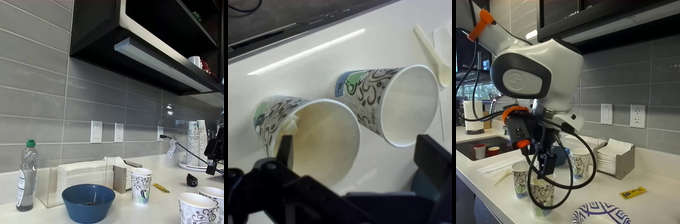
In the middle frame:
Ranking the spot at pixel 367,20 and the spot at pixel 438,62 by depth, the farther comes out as the spot at pixel 438,62.
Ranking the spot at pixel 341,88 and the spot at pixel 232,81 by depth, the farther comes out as the spot at pixel 341,88.
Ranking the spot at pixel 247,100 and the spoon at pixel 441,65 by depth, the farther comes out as the spoon at pixel 441,65.
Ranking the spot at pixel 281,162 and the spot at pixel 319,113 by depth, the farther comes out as the spot at pixel 319,113.
